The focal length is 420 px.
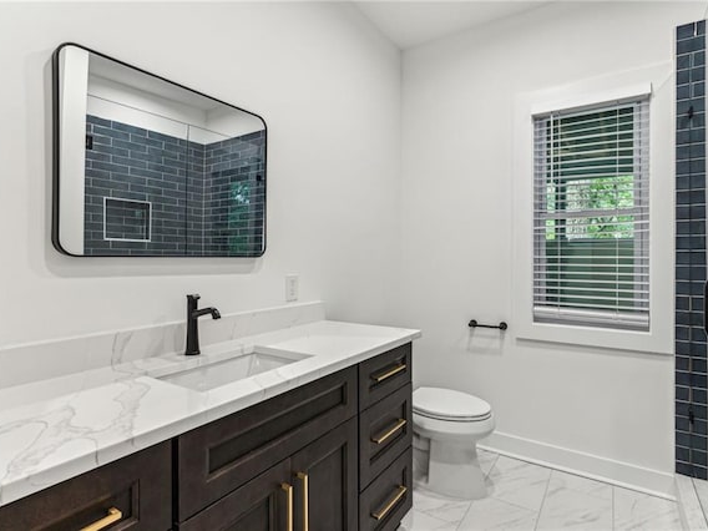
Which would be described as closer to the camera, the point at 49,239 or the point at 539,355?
the point at 49,239

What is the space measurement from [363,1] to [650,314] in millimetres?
2321

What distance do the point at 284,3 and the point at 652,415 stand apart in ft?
8.98

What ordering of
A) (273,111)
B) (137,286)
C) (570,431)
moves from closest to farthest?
(137,286) < (273,111) < (570,431)

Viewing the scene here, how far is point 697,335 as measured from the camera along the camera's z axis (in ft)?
6.56

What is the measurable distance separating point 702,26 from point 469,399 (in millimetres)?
2164

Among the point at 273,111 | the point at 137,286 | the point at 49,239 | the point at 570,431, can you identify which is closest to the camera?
the point at 49,239

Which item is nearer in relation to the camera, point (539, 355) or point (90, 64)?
point (90, 64)

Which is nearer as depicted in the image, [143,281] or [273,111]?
[143,281]

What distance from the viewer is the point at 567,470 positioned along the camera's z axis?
7.75ft

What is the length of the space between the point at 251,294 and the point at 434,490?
54.9 inches

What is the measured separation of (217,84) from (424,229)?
163 cm

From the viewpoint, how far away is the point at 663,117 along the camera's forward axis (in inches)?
83.1

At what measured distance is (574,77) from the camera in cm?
237

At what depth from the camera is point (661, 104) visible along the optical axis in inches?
83.6

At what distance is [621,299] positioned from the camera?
226cm

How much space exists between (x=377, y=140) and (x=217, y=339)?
1.67 m

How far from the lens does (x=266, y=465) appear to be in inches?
43.7

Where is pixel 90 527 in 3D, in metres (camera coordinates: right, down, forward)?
(-0.46, 0.46, 0.75)

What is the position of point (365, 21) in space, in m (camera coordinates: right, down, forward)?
(0.07, -1.49, 2.59)

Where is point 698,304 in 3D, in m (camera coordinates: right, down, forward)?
(1.64, 0.19, 1.99)

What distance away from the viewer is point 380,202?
274cm

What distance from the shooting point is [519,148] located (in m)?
2.50
